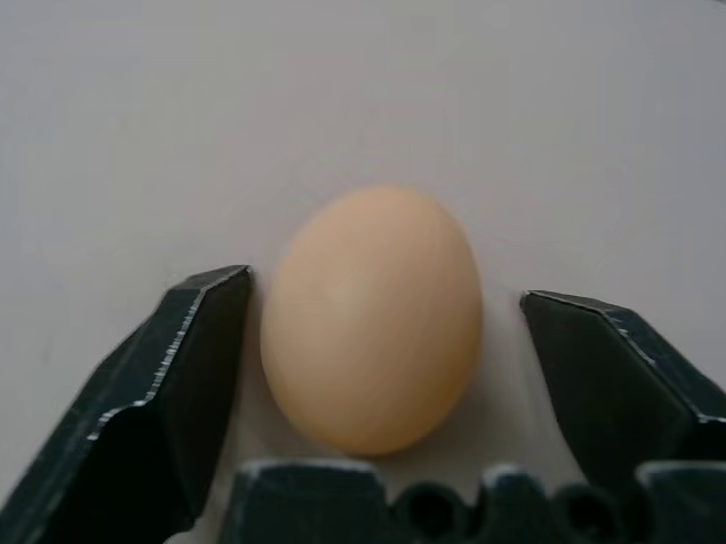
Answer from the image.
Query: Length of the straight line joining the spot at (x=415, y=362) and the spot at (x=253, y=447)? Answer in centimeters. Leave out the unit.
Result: 3.7
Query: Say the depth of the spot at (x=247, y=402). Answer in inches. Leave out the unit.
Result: 3.5
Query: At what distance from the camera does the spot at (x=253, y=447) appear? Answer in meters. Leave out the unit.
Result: 0.086
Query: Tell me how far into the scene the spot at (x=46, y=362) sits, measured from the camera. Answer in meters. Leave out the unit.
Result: 0.095
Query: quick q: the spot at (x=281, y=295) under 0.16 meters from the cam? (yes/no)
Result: Yes.
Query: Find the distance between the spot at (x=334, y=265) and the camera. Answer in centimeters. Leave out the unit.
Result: 8.1
